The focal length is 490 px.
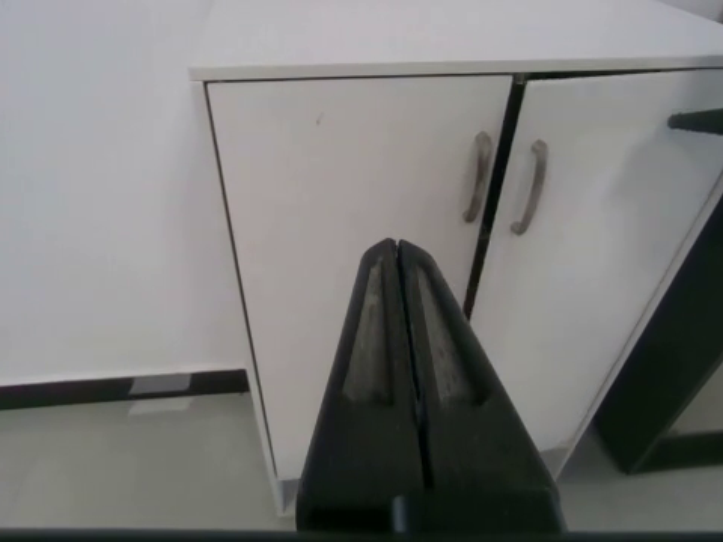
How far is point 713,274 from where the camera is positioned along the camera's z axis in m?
0.70

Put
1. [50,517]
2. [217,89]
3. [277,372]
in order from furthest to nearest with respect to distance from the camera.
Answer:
[50,517] → [277,372] → [217,89]

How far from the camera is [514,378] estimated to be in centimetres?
69.7

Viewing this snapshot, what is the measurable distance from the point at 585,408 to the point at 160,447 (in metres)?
0.75

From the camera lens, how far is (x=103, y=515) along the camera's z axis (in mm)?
809

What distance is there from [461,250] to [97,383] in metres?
0.77

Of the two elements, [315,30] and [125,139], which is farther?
[125,139]

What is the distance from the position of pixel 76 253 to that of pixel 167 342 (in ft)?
0.77

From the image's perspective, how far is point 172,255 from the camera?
779mm

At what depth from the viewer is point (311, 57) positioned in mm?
389

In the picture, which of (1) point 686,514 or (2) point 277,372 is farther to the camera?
(1) point 686,514

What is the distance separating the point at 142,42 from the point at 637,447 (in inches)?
40.24

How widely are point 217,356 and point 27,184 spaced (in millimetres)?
433

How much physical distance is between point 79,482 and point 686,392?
1027 mm

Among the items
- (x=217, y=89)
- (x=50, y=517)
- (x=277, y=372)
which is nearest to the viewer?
(x=217, y=89)

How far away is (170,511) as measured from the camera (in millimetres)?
824

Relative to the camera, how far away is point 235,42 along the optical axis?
0.42 meters

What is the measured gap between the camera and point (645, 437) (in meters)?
0.88

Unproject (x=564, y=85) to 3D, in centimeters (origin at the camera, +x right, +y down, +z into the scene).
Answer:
(17.3, -15.9, 42.1)

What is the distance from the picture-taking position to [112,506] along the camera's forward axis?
82.0 cm

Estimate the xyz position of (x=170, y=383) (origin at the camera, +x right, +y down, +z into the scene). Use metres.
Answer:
(-0.375, 0.221, 0.956)

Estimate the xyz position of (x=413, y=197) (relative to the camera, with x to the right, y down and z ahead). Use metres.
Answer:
(0.049, -0.069, 0.469)

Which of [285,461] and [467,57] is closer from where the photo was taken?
[467,57]
